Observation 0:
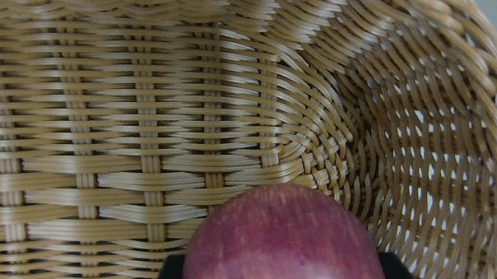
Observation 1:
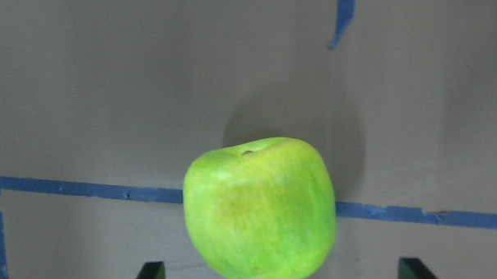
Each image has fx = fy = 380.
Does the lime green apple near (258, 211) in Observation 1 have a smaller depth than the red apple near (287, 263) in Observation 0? No
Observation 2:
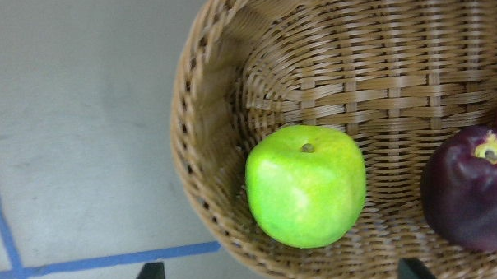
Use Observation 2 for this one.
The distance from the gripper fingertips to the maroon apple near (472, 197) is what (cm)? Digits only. 16.0
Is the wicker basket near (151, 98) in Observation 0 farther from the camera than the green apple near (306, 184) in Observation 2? No
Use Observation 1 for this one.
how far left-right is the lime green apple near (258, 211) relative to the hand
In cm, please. 0.8 left
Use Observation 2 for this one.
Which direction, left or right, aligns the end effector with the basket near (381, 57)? right
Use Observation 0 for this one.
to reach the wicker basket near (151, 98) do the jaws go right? No
